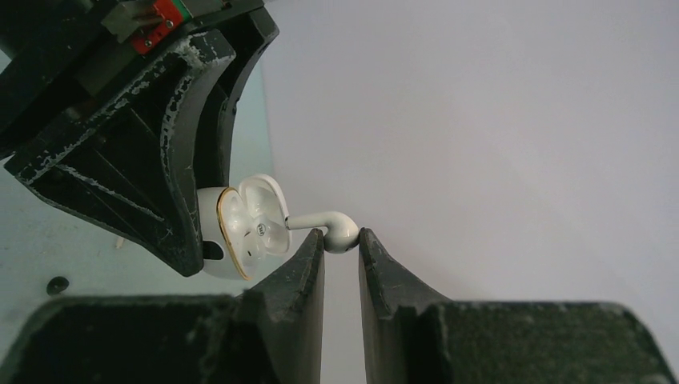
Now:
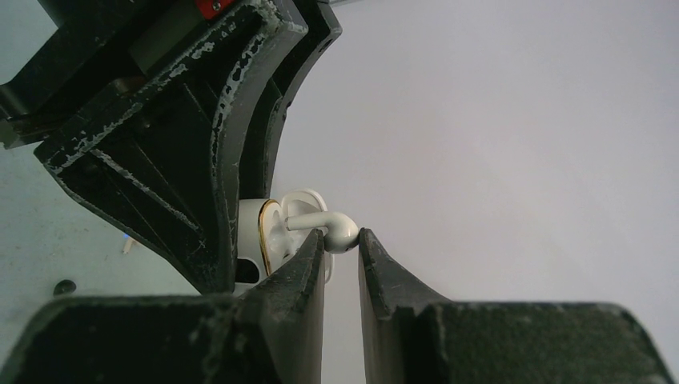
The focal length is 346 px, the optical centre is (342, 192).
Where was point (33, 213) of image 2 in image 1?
[19, 214]
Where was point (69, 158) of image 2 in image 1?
moved
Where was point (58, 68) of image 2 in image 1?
moved
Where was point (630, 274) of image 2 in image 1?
[637, 245]
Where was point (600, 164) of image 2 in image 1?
[604, 133]
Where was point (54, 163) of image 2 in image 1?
moved
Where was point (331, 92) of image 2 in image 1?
[325, 74]
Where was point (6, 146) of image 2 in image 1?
moved
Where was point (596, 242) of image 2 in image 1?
[602, 213]
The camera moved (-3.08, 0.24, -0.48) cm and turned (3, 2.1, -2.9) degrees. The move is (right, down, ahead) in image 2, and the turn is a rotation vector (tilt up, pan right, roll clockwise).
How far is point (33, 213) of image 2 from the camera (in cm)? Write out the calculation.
In image 1: (19, 214)
Lens distortion: small
Corrected for the turn = (19, 214) rotated by (-3, -2.1, 2.9) degrees = (-8, 216)
Shift in x = -8 - 33 = -41 px
Pixels from centre = -8 - 342 = -350 px
Depth = (focal length × move right - pixels from centre × move ahead) / shift = (346 × (-3.08) - (-350) × (-0.48)) / (-41) = (-1065.68 - 168) / (-41) = -1233.68 / (-41) = 30.1 cm
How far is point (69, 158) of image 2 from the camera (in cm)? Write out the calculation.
In image 1: it moved, so can't triangulate
Depth by eye ≈ 11.1 cm
